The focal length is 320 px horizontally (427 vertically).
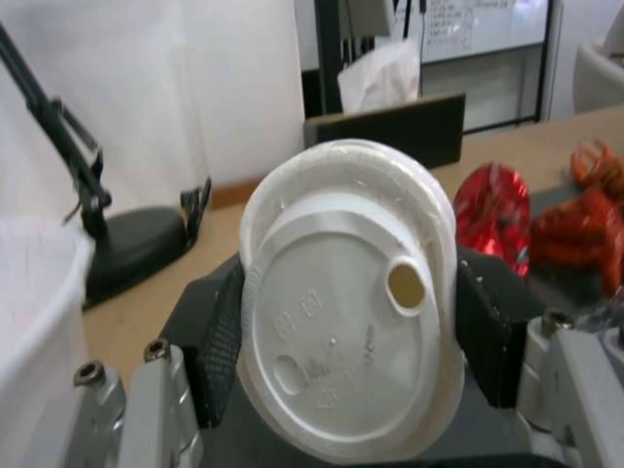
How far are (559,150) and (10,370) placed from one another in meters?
0.622

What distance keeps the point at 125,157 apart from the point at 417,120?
0.444m

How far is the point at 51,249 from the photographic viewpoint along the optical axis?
16.1 centimetres

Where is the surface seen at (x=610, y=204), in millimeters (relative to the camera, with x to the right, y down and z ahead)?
(215, -18, 227)

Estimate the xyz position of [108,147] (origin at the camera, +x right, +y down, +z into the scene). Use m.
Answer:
(-0.313, -0.104, 0.476)

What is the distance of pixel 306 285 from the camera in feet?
0.342

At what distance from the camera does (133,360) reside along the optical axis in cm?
22.9

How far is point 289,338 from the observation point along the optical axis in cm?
10.8

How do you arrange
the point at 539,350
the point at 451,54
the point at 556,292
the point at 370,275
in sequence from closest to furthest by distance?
the point at 539,350 < the point at 370,275 < the point at 556,292 < the point at 451,54

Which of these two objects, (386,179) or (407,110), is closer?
(386,179)

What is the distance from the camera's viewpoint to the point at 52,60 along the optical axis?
431 mm

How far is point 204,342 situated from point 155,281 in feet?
0.897

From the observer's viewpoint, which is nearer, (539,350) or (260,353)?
(539,350)

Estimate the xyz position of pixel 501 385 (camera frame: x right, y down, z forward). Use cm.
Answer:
(5.1, 3.0, 8.5)

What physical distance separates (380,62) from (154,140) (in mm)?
360

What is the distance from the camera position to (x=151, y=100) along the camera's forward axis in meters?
0.472

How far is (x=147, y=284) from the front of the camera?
320mm

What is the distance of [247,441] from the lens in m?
0.163

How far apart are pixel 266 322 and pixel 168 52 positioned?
0.461 m

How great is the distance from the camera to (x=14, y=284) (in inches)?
6.82

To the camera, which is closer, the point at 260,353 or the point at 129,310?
the point at 260,353

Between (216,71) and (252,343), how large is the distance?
0.408m

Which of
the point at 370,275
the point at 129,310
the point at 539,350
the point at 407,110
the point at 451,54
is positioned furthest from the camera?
the point at 451,54
